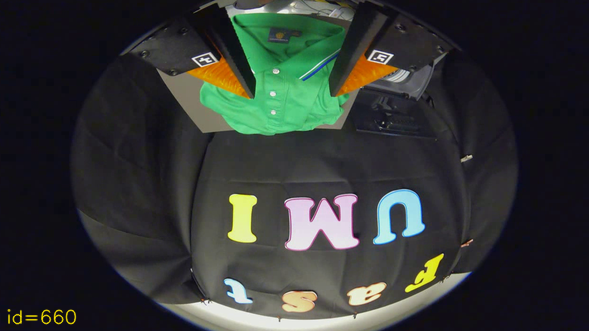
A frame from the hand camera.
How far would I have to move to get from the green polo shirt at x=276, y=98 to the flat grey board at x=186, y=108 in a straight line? That's roughly 0.217 m.
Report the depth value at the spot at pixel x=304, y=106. Roughly 0.236 m from the viewpoint.
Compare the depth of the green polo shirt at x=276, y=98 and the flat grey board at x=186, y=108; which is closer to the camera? The green polo shirt is nearer.
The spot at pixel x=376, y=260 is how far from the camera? Its depth is about 0.566 m.
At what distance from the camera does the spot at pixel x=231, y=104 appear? Estimated at 0.235 m.
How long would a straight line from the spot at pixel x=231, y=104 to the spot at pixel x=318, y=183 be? Around 0.620 m.
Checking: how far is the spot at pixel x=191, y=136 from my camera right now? It's 0.743 m away.
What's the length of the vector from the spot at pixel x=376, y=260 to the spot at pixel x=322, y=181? The distance is about 0.596 m.
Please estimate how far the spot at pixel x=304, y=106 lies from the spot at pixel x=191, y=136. I get 0.802 m.
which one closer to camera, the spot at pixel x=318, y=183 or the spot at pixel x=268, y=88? The spot at pixel x=268, y=88, it seems.
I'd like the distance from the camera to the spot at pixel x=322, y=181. Maybe 0.765 m.
